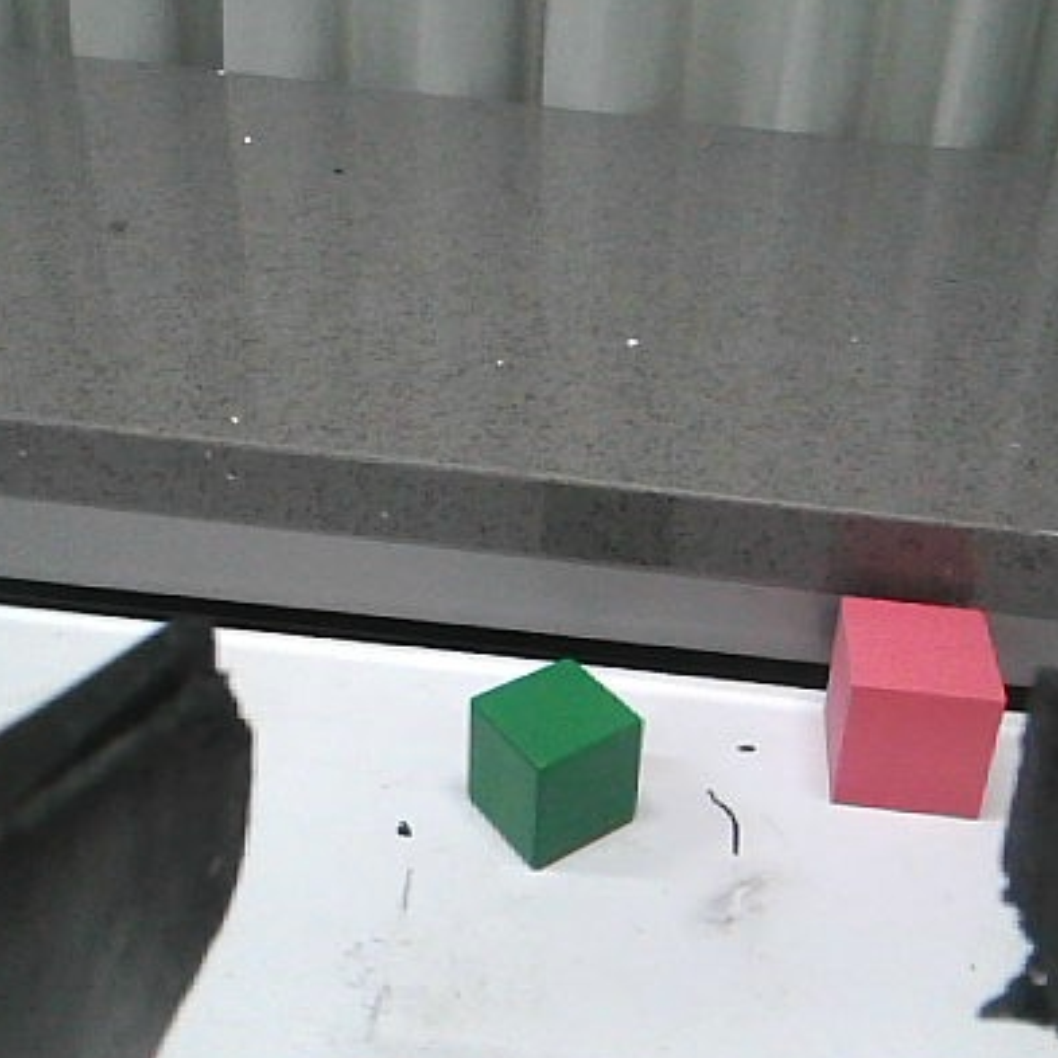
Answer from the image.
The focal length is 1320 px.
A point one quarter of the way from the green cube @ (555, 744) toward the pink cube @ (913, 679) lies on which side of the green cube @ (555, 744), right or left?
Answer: Right
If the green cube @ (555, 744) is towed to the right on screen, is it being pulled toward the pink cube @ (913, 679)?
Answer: Yes
